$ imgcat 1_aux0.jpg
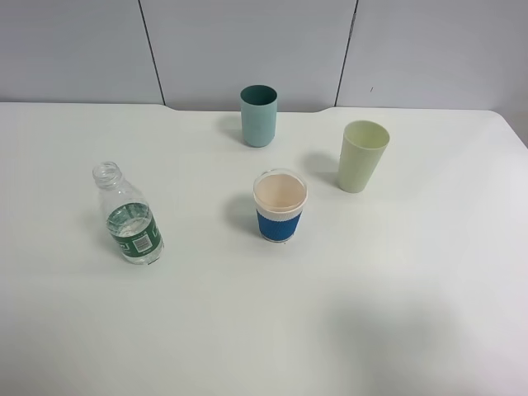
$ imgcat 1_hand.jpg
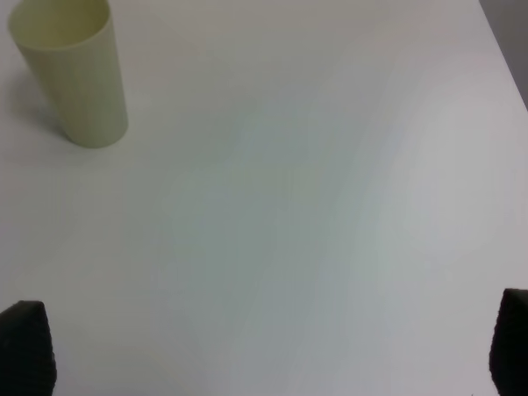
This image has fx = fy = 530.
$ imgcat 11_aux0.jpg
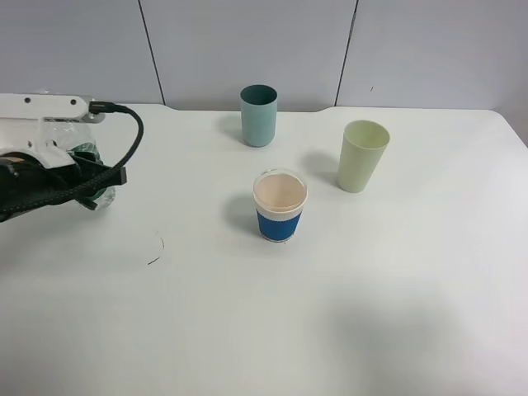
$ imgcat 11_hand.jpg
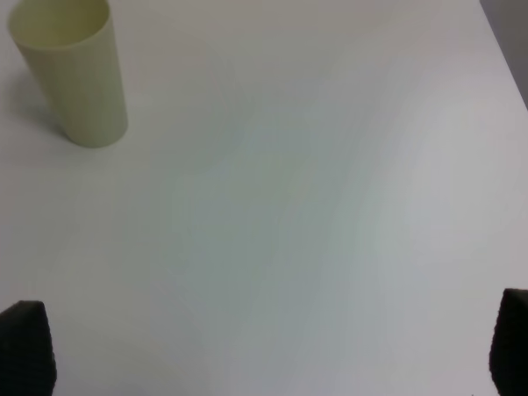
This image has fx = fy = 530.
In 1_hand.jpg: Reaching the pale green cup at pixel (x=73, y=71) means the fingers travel 0.13 metres to the left, 0.02 metres up and 0.29 metres forward.
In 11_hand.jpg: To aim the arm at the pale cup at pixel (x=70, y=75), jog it 0.13 metres to the left and 0.02 metres up.
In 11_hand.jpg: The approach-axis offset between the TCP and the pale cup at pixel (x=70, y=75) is 0.29 metres.
